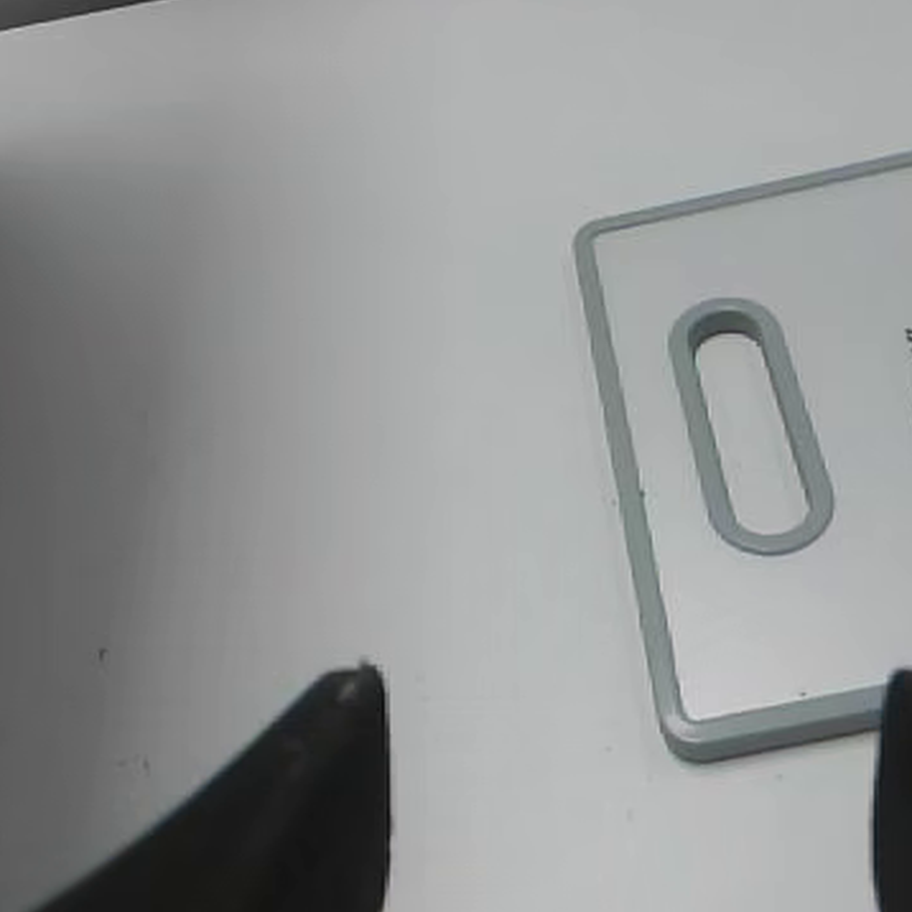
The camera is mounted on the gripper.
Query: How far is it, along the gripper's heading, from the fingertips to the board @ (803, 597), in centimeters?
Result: 22.4
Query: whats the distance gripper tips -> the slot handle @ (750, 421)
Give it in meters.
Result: 0.296
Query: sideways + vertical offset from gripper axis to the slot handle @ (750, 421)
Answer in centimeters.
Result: right 4.3 / down 6.8
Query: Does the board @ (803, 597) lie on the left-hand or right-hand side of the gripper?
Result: right
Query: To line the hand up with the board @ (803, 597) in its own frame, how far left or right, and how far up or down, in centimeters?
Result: right 5.4 / down 10.0
